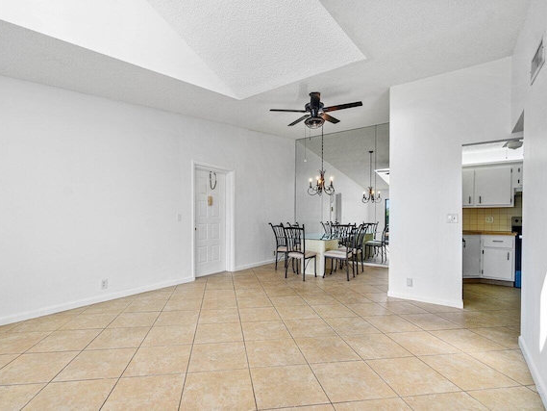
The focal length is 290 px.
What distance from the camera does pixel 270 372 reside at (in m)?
2.10

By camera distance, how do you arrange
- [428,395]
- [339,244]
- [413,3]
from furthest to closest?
[339,244], [413,3], [428,395]

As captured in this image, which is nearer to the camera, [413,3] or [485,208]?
[413,3]

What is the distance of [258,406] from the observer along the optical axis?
1.73 m

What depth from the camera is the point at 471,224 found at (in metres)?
5.20

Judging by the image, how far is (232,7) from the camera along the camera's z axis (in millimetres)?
2735

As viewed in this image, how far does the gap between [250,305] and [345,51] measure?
3.09 m

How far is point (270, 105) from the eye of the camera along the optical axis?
443 cm

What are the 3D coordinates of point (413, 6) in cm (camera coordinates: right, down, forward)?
(114, -163, 239)

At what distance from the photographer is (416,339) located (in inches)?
105

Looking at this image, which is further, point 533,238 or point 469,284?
point 469,284

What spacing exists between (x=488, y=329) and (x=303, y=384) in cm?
215

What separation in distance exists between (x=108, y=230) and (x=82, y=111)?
5.19ft

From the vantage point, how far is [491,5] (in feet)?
7.82

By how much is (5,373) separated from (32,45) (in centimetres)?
279

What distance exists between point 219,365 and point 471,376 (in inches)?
71.5

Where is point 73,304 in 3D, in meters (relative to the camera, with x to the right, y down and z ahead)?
(-2.49, 1.23, 3.48)

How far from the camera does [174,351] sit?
2.39 metres

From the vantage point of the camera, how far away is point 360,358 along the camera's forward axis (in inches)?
90.7

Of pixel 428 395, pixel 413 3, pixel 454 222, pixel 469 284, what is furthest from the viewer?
pixel 469 284

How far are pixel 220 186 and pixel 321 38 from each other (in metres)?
3.24

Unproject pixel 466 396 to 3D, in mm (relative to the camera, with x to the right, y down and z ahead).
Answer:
(1224, 1209, 1870)

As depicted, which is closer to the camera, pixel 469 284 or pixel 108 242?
pixel 108 242
